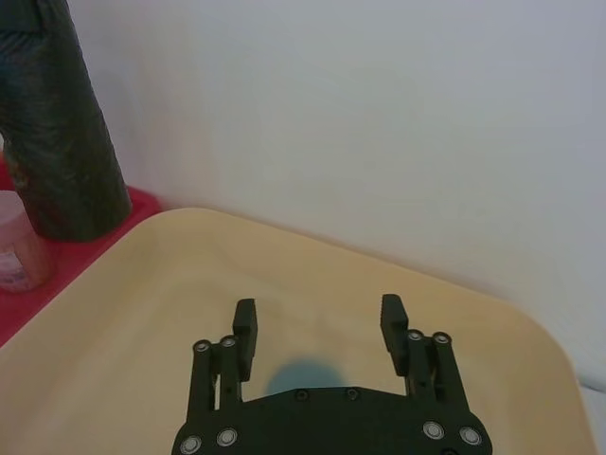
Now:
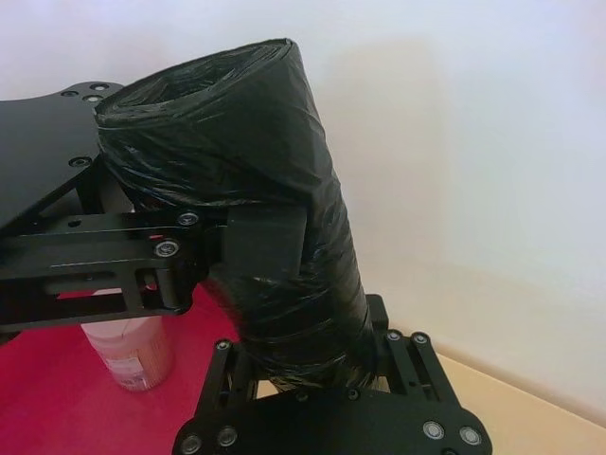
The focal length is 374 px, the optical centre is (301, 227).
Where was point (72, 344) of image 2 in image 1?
out of view
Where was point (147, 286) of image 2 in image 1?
on the gripper
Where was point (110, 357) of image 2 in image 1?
out of view
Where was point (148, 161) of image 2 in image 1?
out of view
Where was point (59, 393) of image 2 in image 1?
out of view
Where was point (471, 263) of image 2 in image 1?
[275, 148]
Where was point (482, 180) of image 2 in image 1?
[267, 78]
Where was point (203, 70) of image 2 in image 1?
out of view
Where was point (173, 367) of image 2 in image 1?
[55, 273]
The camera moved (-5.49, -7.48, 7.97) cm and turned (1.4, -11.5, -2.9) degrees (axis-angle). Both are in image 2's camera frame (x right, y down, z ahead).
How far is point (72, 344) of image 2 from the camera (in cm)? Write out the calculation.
Match in image 1: out of view, so can't triangulate
Estimated depth ~ 31.8 cm
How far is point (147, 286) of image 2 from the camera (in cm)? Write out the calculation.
Match in image 1: it moves with the camera, so can't triangulate
Estimated depth ~ 8.4 cm
